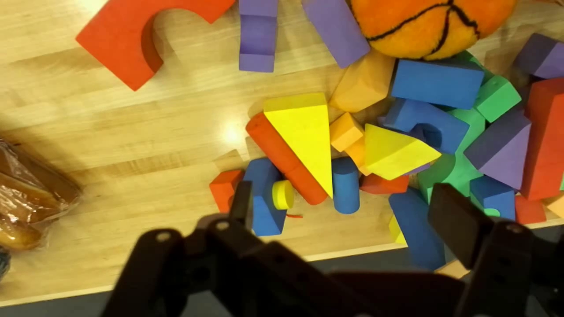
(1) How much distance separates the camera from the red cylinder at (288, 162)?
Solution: Approximately 41.7 cm
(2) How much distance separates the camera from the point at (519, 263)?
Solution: Approximately 8.9 cm
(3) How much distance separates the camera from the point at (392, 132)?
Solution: Approximately 36.4 cm
